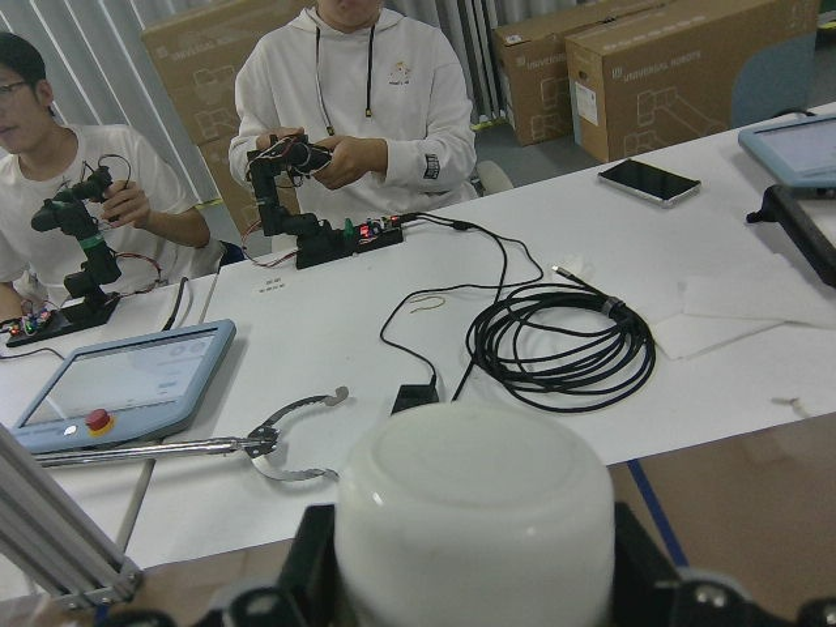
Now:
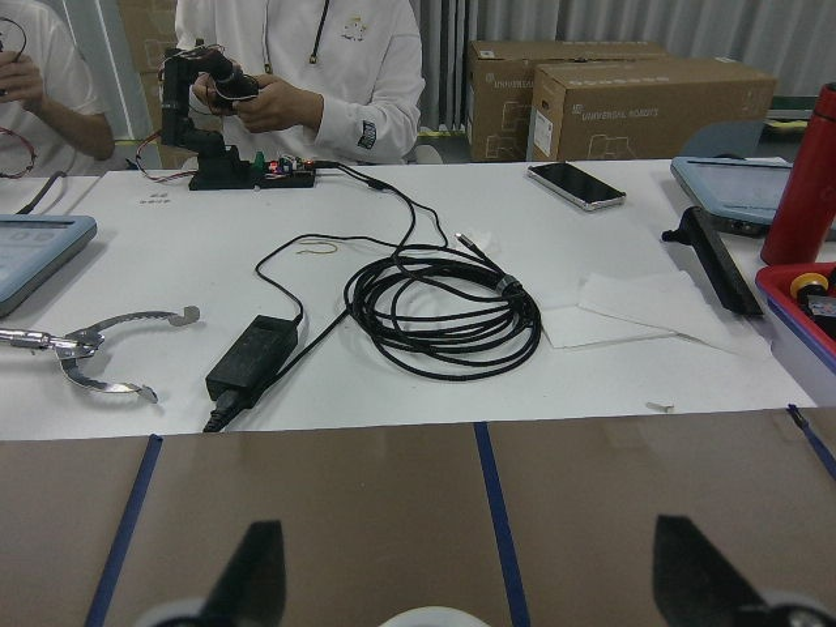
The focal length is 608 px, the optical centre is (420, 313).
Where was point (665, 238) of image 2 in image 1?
[750, 220]
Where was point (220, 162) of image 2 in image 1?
[318, 239]
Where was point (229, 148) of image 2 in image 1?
[322, 223]
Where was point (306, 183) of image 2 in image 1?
[396, 239]
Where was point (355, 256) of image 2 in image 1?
[463, 304]
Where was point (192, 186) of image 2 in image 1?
[298, 265]
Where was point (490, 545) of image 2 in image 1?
hidden
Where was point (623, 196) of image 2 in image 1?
[698, 184]
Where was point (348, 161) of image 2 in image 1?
[420, 199]
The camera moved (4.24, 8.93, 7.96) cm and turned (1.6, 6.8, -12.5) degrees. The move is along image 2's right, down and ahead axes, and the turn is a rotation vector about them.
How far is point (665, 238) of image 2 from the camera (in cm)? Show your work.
Match in image 1: (750, 220)
Lens distortion: small
Corrected for the turn = (750, 220) rotated by (-1.6, -6.8, 12.5) degrees = (671, 304)
Disparity in y = 304 − 238 = 66 px
Pixels from centre = 304 − 313 = -9 px
Depth = (focal length × move down − pixels from centre × move ahead) ÷ disparity = (608 × 8.93 − (-9) × 7.96) ÷ 66 = (5429.44 − (-71.64)) ÷ 66 = 5501.08 ÷ 66 = 83.3 cm
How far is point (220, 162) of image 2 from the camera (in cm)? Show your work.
Match in image 1: (318, 239)
Lens distortion: small
Corrected for the turn = (318, 239) rotated by (-1.6, -6.8, 12.5) degrees = (260, 226)
Disparity in y = 226 − 162 = 64 px
Pixels from centre = 226 − 313 = -87 px
Depth = (focal length × move down − pixels from centre × move ahead) ÷ disparity = (608 × 8.93 − (-87) × 7.96) ÷ 64 = (5429.44 − (-692.52)) ÷ 64 = 6121.96 ÷ 64 = 95.7 cm
